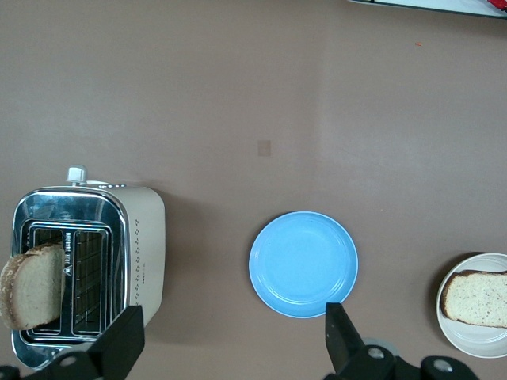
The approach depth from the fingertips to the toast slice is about 8.1 in.
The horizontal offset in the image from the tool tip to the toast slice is 10.5 in left.
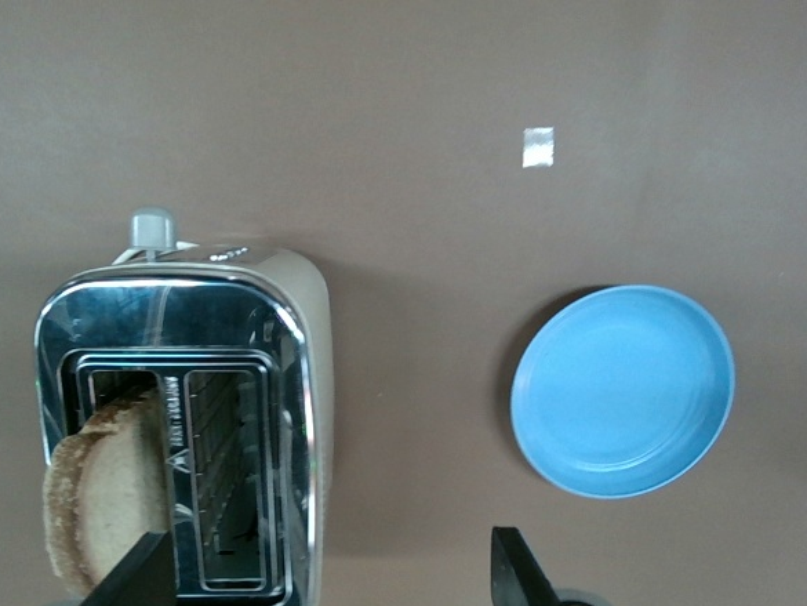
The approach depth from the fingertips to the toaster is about 5.1 in.
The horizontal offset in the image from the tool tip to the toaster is 1.3 in left.
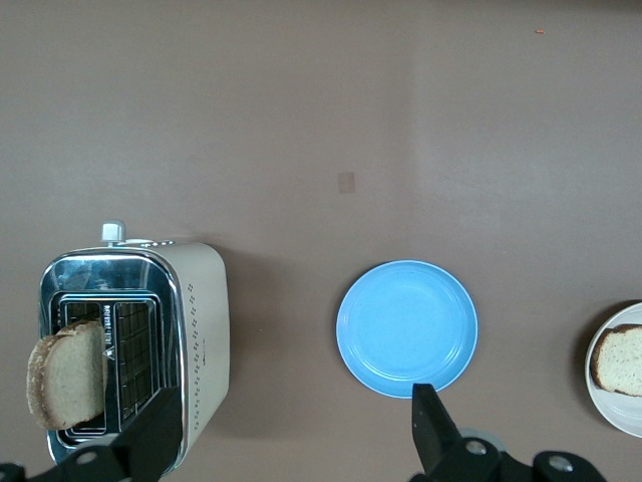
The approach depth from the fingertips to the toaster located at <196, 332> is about 10.5 in.
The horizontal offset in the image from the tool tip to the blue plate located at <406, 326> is 5.1 in right.
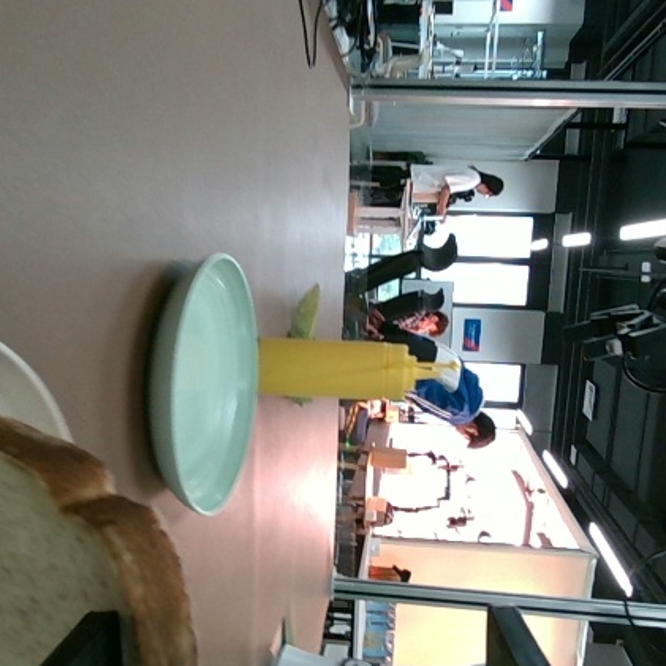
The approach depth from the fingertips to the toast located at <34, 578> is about 0.4 in.
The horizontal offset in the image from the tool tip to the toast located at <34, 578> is 3.1 in left.
